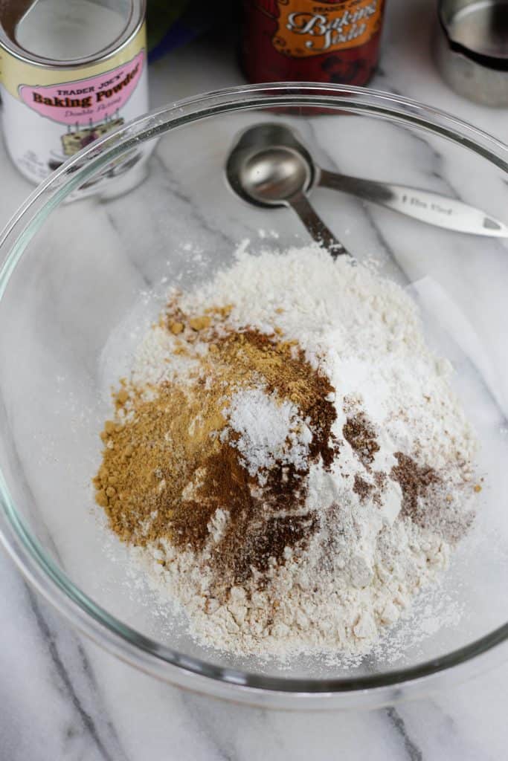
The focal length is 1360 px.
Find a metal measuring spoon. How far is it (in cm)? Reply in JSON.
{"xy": [278, 183], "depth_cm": 58.4}
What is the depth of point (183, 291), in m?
0.574
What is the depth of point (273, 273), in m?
0.567
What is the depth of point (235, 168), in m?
0.584
